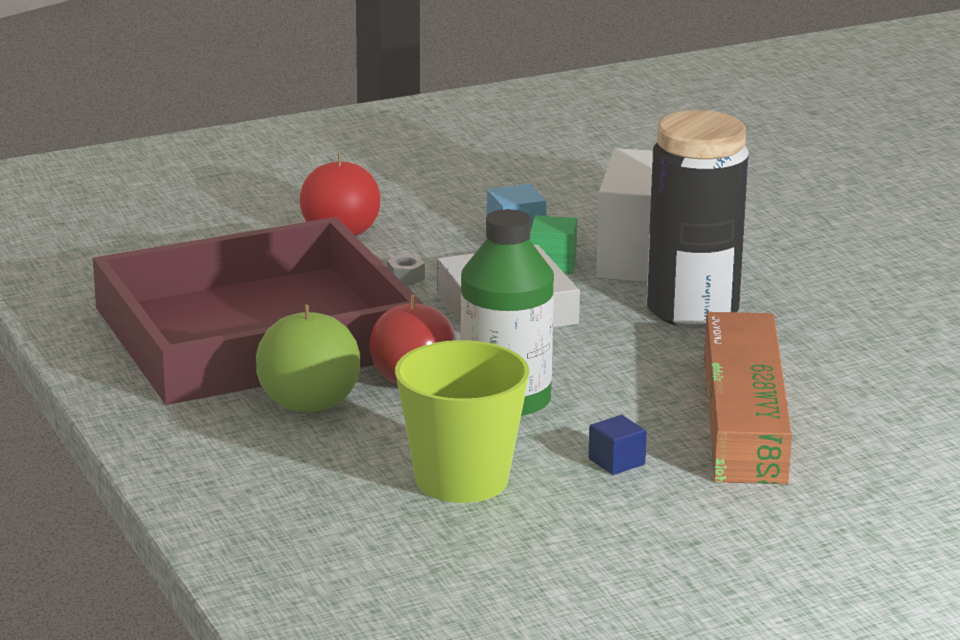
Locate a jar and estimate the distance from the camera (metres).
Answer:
(696, 217), 1.736 metres

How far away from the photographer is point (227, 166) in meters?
2.059

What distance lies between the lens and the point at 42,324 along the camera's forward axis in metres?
1.777

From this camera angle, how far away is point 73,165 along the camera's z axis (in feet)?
6.754

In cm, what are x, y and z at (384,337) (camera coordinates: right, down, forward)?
(-6.6, 1.2, 166.5)

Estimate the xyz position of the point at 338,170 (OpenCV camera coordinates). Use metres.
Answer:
(-0.111, -0.117, 1.898)

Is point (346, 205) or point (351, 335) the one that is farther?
point (346, 205)

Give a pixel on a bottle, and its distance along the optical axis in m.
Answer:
(512, 300), 1.614 m

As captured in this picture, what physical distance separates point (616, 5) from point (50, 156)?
10.488ft

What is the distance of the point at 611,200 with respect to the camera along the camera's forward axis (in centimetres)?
182.8

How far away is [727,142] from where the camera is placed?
5.637 ft

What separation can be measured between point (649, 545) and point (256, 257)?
47.2cm

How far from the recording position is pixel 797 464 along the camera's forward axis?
159.4 cm

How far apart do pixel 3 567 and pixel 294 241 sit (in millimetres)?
1376

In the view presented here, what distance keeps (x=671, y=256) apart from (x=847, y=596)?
383mm

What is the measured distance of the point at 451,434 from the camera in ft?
4.969

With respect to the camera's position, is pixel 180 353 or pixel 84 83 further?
pixel 84 83

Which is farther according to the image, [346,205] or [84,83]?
[84,83]

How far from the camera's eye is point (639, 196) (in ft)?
5.979
